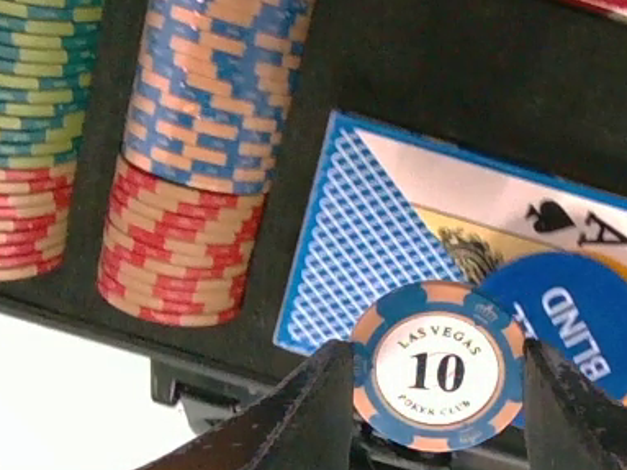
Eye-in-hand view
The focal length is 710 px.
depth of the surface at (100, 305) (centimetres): 21
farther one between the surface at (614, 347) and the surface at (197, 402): surface at (197, 402)
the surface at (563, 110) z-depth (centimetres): 17
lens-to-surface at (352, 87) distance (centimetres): 18
